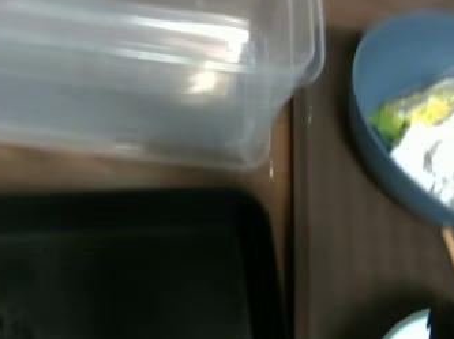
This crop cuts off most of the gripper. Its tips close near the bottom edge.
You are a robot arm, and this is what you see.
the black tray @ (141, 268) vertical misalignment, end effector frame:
10.2 centimetres down
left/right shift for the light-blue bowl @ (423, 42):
16.5 centimetres right
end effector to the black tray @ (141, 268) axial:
14.4 centimetres
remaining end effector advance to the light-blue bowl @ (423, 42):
31.2 centimetres
